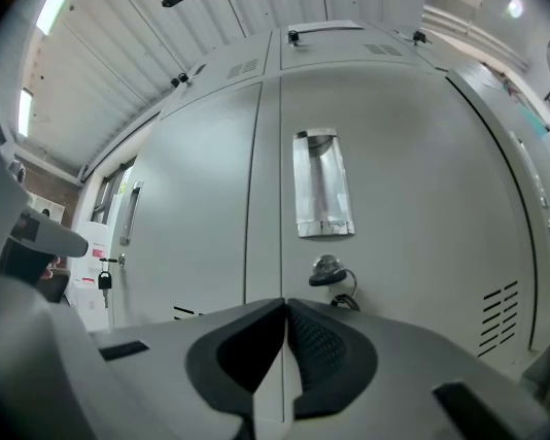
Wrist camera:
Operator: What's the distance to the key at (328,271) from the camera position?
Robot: It's about 10.1 cm away.
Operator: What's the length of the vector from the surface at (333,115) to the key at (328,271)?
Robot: They're about 15.6 cm apart.
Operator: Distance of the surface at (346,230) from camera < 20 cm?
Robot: Yes
